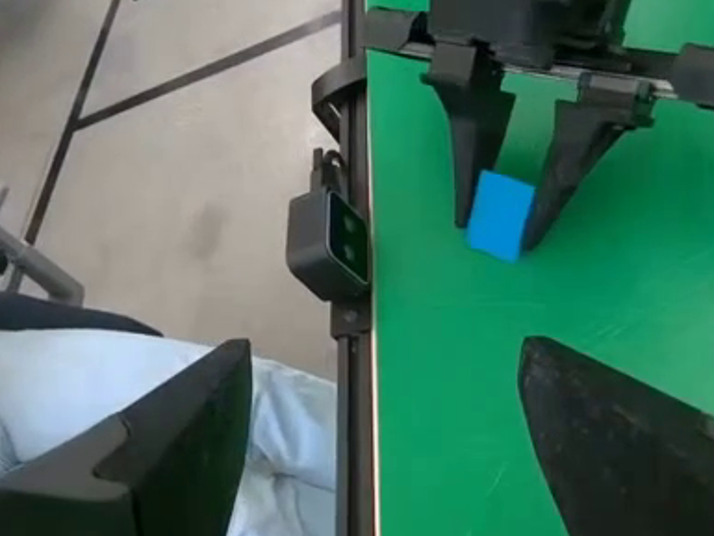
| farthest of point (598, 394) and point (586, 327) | Point (586, 327) |
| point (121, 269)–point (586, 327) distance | 1.62 meters |
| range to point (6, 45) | 2.91 meters |
